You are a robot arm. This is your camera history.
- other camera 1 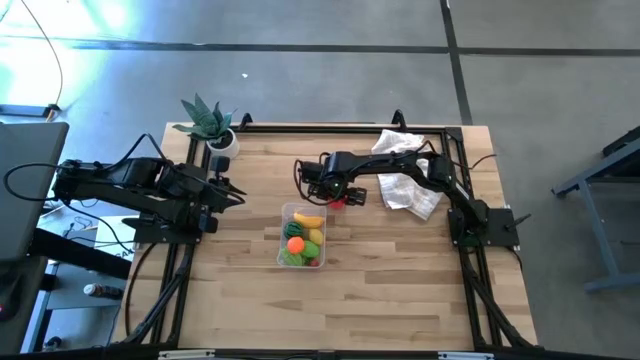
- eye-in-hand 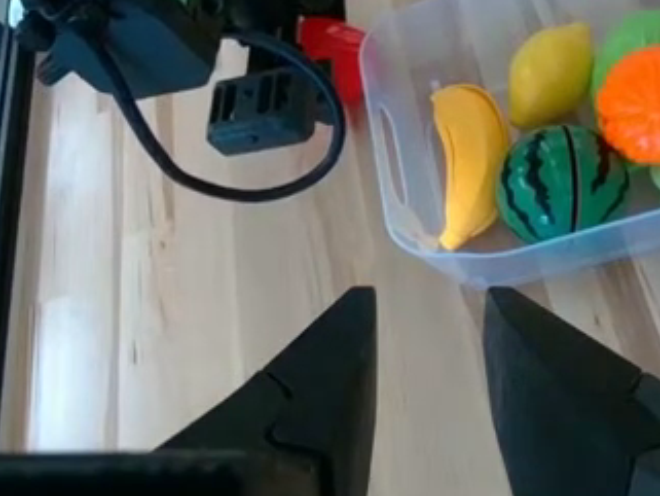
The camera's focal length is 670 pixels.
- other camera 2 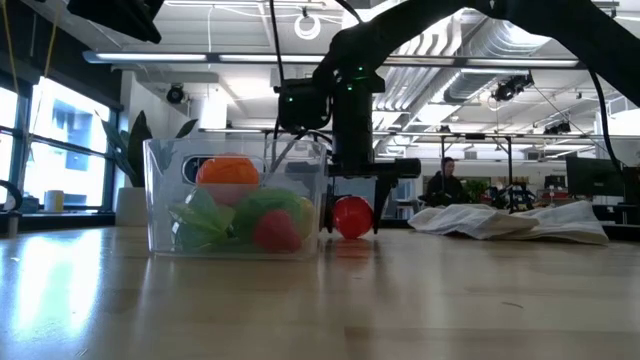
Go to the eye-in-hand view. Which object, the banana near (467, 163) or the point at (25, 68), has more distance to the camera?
From the camera's viewpoint, the farther of the banana near (467, 163) and the point at (25, 68) is the point at (25, 68).
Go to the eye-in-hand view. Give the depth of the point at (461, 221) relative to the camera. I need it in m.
The distance between the lens and the point at (461, 221) is 0.333m.
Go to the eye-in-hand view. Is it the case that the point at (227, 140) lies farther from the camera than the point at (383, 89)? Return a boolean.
False
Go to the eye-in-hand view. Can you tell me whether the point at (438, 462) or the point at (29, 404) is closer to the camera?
Of the point at (438, 462) and the point at (29, 404), nearest the camera position is the point at (438, 462).
